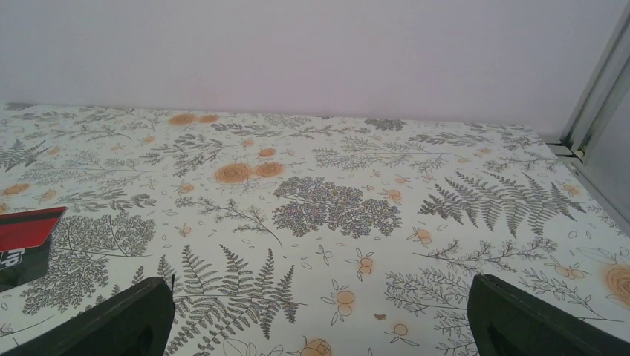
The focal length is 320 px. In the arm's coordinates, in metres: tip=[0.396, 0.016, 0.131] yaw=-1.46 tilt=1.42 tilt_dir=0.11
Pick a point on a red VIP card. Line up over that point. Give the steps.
Red VIP card: at (27, 226)
Spot straight below the gripper: below the picture
Error right in the picture ≈ -0.280 m
Error up in the picture ≈ 0.154 m
Picture right, in the arm's axes = (cos(yaw), sin(yaw)) = (cos(-1.46), sin(-1.46)) = (0.111, -0.994)
Picture up, in the arm's axes = (-sin(yaw), cos(yaw)) = (0.994, 0.111)
Move = error right × picture right + error up × picture up = -0.280 × (0.111, -0.994) + 0.154 × (0.994, 0.111) = (0.122, 0.295) m
Goal = tip + move = (0.396, 0.016) + (0.122, 0.295) = (0.518, 0.311) m
Length of the move = √(0.122² + 0.295²) = 0.319 m
Lined up before moving (within 0.02 m)? 0.319 ≥ 0.02, so no
